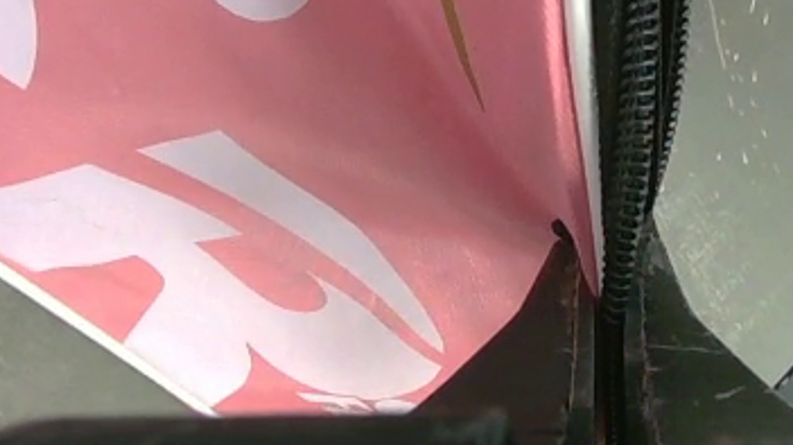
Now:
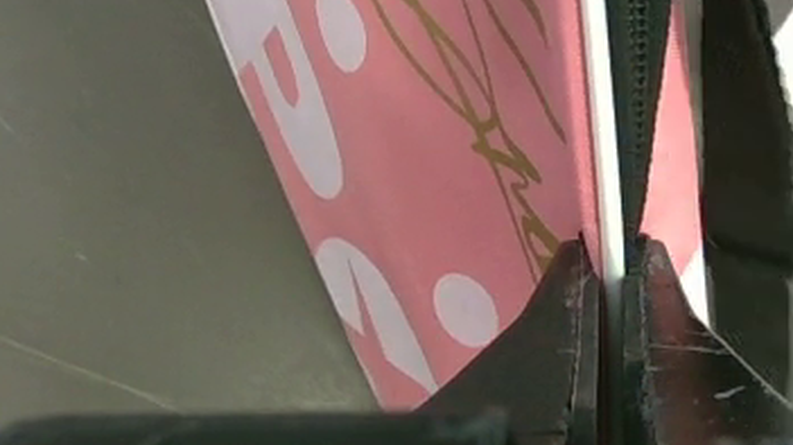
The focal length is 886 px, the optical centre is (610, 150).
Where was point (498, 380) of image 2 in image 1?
on the gripper
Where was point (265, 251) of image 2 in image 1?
out of view
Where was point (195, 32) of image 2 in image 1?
out of view
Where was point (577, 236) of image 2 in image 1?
moved
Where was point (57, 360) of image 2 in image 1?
out of view
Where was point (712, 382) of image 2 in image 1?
on the gripper
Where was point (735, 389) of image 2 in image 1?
on the gripper
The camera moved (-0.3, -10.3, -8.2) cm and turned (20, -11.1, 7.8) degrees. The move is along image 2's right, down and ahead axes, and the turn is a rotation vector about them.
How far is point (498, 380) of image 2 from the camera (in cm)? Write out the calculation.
Match in image 1: it moves with the camera, so can't triangulate
Depth ≈ 8.9 cm
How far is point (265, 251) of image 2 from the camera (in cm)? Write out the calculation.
Match in image 1: out of view, so can't triangulate
Depth ≈ 30.0 cm
